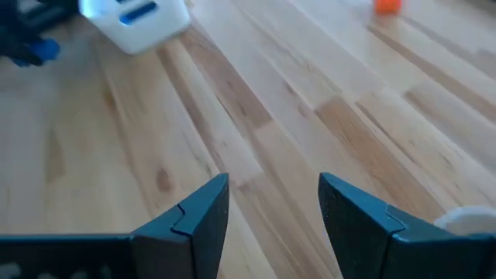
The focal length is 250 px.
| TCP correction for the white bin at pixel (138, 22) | 18.4 centimeters left and 8.9 centimeters up |
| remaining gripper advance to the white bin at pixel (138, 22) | 31.7 centimeters |
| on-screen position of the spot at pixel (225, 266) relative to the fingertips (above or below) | below |
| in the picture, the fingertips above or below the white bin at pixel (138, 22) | below |
